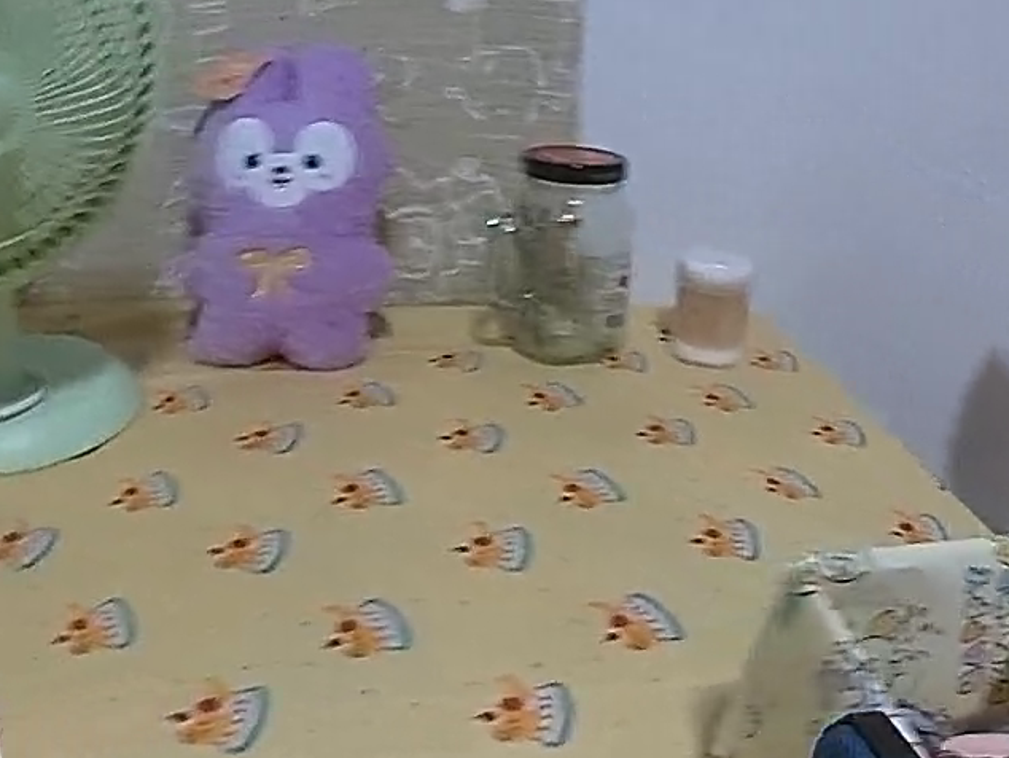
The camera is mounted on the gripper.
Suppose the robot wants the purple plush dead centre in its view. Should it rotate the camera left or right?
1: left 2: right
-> 1
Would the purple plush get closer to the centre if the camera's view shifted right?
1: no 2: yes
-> 1
